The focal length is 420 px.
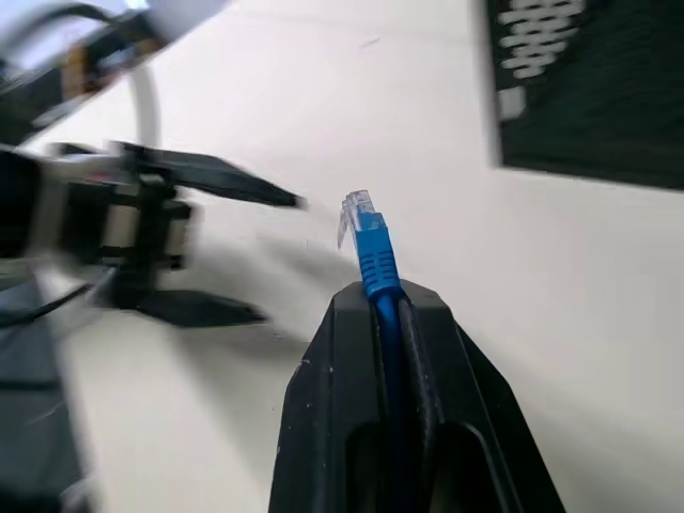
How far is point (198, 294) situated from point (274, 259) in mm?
47

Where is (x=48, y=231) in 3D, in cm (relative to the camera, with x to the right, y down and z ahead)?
(-12.3, -1.1, 17.9)

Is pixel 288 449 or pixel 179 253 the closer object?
pixel 288 449

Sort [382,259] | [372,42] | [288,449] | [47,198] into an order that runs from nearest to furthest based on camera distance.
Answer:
1. [288,449]
2. [382,259]
3. [47,198]
4. [372,42]

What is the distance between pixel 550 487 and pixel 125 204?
0.179 meters

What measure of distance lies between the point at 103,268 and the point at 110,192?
33mm

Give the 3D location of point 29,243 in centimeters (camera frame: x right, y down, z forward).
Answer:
(-13.1, -0.6, 17.8)

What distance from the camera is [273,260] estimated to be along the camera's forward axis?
0.730 ft

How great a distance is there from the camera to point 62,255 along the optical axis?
0.605 feet

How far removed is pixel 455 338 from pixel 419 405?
1.3 cm

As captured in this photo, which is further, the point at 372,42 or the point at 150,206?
the point at 372,42

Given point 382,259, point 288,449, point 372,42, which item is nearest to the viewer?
point 288,449

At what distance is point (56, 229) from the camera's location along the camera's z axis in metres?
0.179

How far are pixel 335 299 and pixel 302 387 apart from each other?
0.072 feet

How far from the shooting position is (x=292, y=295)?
0.206m

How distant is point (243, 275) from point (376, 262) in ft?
0.482

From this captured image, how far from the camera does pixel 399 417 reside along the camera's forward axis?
69mm

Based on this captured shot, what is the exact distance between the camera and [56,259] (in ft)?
0.613

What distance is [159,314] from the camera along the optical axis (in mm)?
188

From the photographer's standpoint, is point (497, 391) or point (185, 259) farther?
point (185, 259)

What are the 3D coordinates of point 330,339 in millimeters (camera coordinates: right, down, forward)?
(-1, 14, 71)

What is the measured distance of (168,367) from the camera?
0.679 ft

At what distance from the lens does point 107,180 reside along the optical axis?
17.9 centimetres
